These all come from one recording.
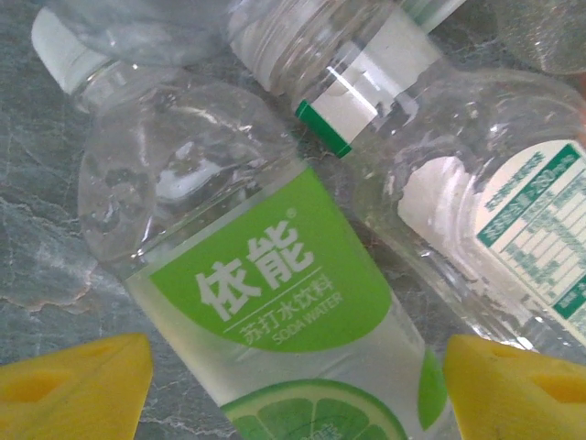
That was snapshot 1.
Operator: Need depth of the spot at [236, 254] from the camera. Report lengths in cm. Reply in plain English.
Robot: It's about 7.9 cm away.
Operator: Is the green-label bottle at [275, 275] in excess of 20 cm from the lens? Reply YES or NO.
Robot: NO.
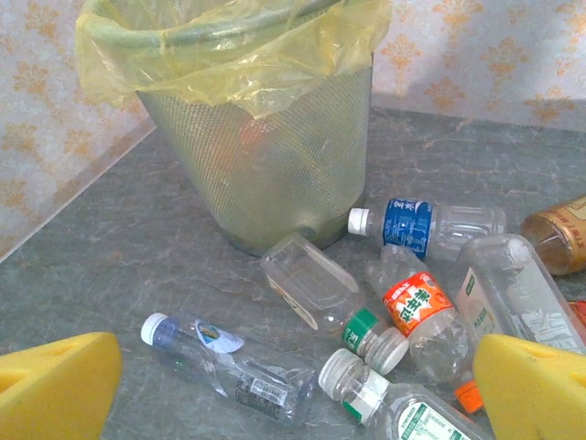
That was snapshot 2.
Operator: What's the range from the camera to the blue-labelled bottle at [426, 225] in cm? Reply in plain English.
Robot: 36.8 cm from the camera.
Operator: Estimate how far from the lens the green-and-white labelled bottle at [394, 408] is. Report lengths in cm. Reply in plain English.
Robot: Around 26.2 cm.
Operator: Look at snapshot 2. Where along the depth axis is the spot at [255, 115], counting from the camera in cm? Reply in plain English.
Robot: Somewhere near 25.1 cm.
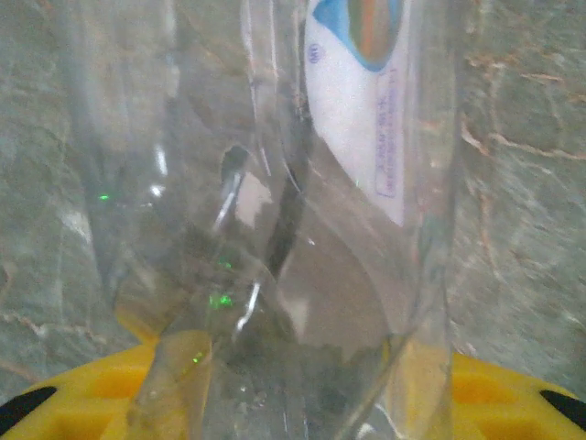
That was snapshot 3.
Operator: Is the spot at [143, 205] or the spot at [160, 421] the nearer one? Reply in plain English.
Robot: The spot at [160, 421] is closer.
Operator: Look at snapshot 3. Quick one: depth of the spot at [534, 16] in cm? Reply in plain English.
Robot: That's 8.7 cm.
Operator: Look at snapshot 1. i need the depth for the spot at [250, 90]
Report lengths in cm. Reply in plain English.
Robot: Roughly 13.0 cm.
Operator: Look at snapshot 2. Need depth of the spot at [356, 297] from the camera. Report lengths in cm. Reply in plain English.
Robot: About 33.7 cm.
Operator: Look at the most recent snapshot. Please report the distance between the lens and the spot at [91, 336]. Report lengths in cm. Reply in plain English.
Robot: It's 9.6 cm away.
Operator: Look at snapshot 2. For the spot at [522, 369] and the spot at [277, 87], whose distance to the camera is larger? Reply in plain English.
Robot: The spot at [277, 87] lies farther out.
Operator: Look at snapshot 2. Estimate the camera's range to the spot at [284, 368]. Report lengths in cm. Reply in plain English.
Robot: I'd say 34.5 cm.
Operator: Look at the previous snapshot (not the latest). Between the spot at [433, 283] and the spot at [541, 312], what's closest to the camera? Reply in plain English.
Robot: The nearer one is the spot at [541, 312].
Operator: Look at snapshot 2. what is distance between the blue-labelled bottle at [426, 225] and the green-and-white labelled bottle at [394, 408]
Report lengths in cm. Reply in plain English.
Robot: About 18.0 cm, straight-line.
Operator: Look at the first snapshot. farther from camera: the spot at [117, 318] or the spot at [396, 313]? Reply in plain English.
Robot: The spot at [117, 318] is deeper.
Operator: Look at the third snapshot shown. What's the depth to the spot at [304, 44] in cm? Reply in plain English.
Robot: Around 8.6 cm.
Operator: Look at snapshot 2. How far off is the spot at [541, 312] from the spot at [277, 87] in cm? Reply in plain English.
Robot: That's roughly 25.2 cm.
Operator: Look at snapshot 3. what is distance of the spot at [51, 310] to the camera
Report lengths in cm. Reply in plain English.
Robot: I'd estimate 9.4 cm.
